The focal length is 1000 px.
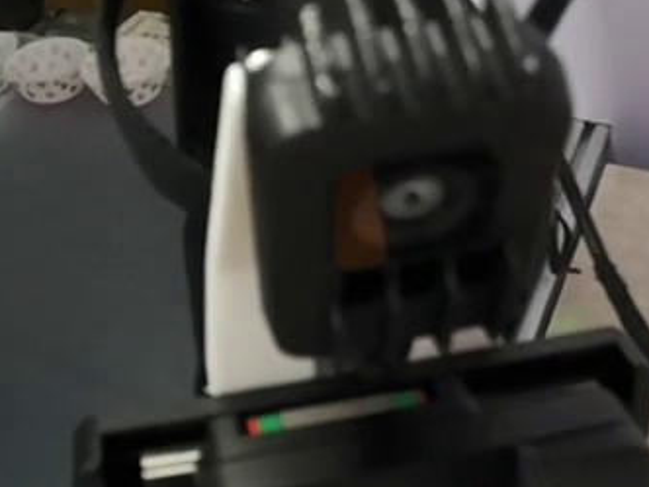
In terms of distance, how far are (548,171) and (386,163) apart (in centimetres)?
2.0

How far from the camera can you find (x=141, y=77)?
76.9 cm

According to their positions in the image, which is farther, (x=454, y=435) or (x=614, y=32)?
(x=614, y=32)

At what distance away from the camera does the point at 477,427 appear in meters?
0.16

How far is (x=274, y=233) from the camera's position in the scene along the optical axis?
0.371ft

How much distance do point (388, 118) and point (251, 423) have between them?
78 mm

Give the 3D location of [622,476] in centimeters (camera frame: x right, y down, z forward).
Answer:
(4.5, 3.6, 14.6)

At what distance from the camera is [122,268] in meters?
0.63

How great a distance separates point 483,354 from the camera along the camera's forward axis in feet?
0.57

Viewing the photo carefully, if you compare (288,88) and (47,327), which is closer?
(288,88)

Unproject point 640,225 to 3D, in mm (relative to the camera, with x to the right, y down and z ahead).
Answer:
(208, -11, 637)

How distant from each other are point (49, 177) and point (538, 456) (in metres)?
0.61

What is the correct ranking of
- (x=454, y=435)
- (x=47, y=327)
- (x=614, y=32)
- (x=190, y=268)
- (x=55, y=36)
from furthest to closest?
(x=55, y=36), (x=614, y=32), (x=47, y=327), (x=190, y=268), (x=454, y=435)

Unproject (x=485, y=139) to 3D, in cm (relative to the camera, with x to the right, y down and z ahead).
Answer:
(1.7, -1.1, 10.5)

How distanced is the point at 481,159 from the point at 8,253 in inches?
23.01

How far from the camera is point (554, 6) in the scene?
125 mm

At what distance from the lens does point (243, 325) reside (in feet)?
0.53

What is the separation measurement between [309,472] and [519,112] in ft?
0.23

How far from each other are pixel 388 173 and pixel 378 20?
0.054 ft

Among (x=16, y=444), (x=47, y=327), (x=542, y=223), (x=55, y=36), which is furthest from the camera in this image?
(x=55, y=36)

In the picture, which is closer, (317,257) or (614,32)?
(317,257)

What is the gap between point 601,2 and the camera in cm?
67.2

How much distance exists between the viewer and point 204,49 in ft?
0.67
